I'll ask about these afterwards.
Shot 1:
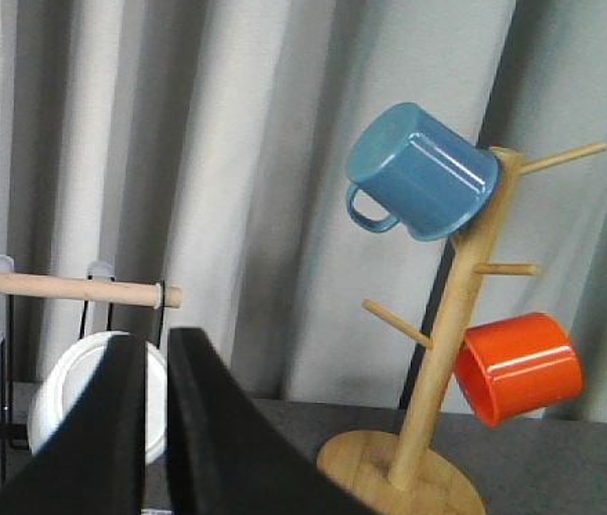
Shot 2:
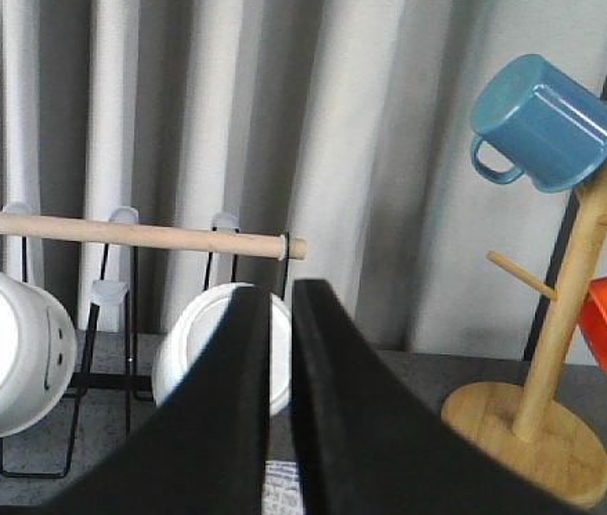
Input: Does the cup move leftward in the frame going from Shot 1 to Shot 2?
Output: no
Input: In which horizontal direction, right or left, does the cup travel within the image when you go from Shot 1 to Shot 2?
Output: right
